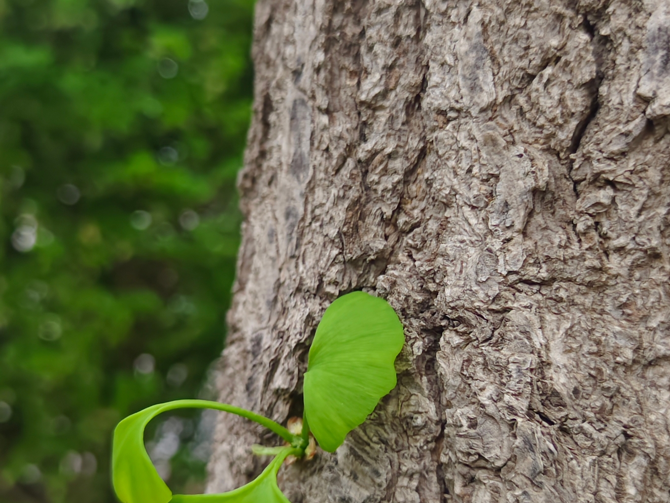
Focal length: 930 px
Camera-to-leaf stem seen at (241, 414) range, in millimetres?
219 mm.
